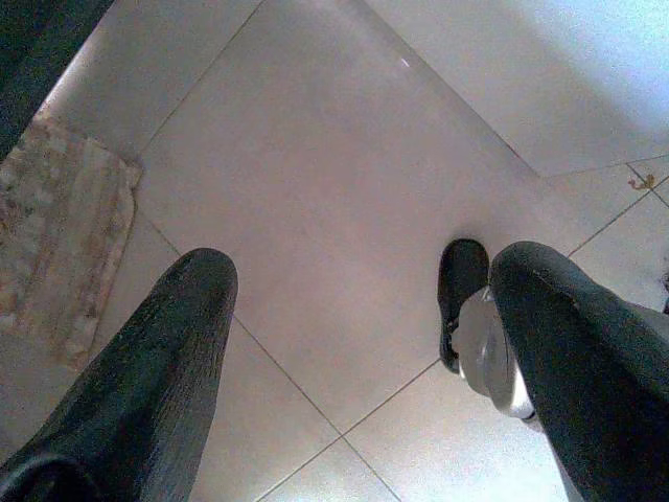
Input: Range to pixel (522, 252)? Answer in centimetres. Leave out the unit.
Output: 9.4
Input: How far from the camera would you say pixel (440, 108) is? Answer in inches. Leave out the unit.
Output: 22.4
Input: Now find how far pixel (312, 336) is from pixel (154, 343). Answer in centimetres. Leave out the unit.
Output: 58.2
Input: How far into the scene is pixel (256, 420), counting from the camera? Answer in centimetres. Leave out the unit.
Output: 66.8
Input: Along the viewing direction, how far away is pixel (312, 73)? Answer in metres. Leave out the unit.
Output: 0.594
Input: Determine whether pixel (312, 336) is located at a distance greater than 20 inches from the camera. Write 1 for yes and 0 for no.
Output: 1
